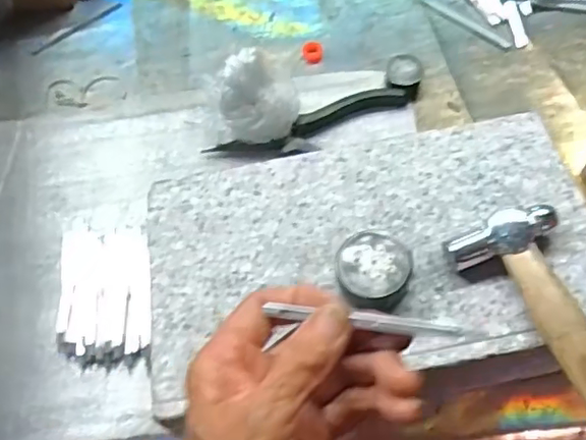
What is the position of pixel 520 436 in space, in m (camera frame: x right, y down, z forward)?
(0.141, 0.134, 0.364)

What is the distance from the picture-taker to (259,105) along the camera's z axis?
425 millimetres

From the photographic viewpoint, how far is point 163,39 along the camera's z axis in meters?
0.528

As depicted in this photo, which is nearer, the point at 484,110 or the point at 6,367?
the point at 6,367

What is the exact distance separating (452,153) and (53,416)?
0.295 meters

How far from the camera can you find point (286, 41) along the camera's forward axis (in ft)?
1.695

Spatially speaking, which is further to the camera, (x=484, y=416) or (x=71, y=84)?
(x=71, y=84)

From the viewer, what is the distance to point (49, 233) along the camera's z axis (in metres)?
0.443

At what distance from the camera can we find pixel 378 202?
0.341 m

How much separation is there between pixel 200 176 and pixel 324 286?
10.3 centimetres

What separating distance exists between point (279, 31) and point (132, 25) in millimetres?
133

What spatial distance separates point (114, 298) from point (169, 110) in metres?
0.166

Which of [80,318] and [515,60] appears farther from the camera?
[515,60]

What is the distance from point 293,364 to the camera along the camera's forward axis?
0.719ft

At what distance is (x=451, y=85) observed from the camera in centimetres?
47.3

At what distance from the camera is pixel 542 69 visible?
47.1 cm

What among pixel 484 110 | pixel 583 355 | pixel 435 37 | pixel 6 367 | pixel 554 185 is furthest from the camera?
pixel 435 37

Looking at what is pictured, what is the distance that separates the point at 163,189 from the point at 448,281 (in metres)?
0.174

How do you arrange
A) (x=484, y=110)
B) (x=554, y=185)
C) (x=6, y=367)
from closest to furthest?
(x=554, y=185) → (x=6, y=367) → (x=484, y=110)

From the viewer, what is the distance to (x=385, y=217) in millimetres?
335

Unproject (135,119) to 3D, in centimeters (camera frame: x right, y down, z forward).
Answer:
(-12.6, -8.1, 48.7)

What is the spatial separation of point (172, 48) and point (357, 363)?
375 mm

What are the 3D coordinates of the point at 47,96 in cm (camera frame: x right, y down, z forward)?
(-20.7, -10.5, 51.4)
